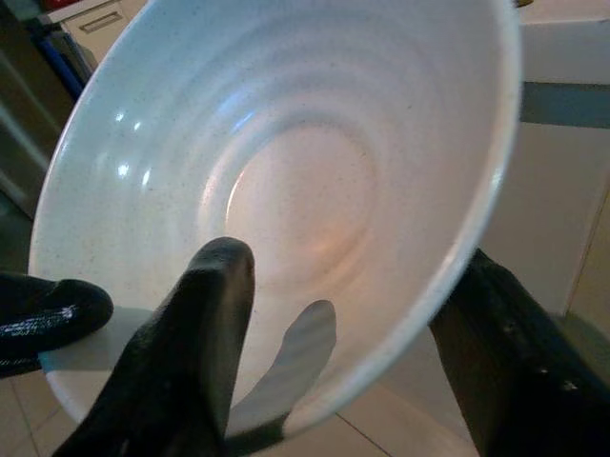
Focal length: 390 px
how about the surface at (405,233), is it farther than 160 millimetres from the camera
no

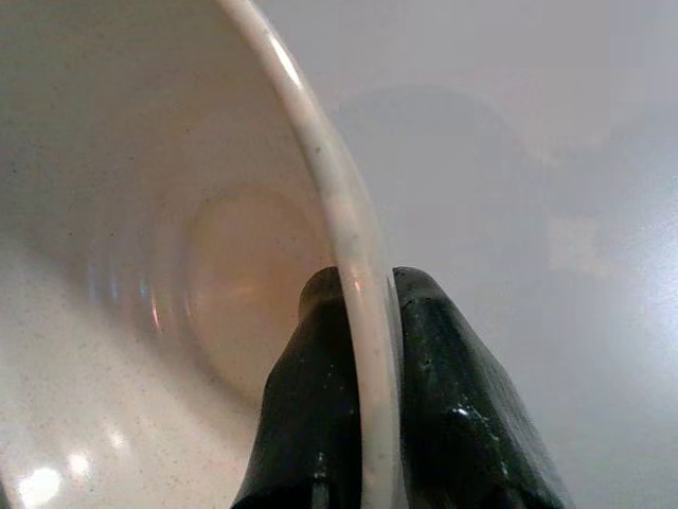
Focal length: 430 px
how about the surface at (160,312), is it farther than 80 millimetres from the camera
yes

